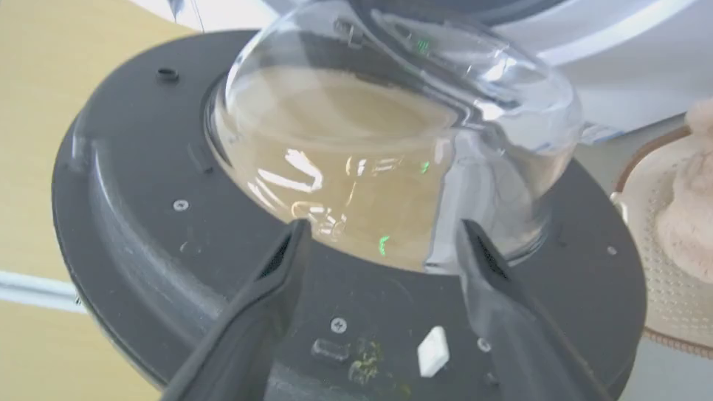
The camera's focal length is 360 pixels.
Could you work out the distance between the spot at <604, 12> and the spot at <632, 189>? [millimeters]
206 mm
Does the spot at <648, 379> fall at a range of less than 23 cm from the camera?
no
